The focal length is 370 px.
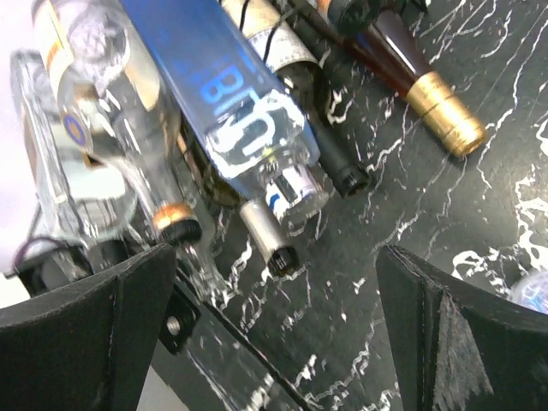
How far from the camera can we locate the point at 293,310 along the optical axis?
0.385m

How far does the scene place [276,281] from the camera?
15.69 inches

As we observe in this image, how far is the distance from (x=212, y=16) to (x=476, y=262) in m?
0.272

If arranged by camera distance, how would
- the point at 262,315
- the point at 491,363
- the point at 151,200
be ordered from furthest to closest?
the point at 262,315
the point at 151,200
the point at 491,363

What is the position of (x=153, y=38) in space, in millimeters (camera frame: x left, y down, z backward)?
(82, -114, -259)

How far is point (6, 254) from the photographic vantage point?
69.0 centimetres

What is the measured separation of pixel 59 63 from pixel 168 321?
321 mm

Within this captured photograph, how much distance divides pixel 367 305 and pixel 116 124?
26.3 cm

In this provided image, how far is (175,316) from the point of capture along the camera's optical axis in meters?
0.475

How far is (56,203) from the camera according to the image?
12.01 inches

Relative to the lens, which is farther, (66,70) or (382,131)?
(382,131)

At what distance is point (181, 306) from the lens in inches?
18.53

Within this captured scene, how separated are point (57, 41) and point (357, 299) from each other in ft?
1.086

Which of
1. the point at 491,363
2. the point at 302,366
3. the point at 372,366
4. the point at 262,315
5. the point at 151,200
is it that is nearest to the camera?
the point at 491,363

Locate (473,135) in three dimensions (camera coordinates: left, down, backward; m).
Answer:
(-0.141, -0.049, -0.253)

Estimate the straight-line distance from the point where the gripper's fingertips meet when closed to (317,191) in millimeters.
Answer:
74

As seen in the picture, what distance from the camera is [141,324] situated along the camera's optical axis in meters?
0.119

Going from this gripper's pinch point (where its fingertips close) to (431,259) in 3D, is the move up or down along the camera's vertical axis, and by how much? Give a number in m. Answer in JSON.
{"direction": "down", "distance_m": 0.027}

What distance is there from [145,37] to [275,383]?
1.130 feet

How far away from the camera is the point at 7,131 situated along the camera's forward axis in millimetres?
585

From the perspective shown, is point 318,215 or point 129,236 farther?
point 318,215

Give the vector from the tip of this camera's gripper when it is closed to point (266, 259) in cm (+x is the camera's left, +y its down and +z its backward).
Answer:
(0.7, 2.7, -17.1)

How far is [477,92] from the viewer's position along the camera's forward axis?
0.986 ft

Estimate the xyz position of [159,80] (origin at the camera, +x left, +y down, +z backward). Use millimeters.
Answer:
(90, -100, -302)

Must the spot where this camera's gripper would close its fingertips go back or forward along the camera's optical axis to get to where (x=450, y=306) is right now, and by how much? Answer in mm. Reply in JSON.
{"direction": "back", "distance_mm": 67}

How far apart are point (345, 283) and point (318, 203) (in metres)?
0.162

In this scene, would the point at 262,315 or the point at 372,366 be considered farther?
the point at 262,315
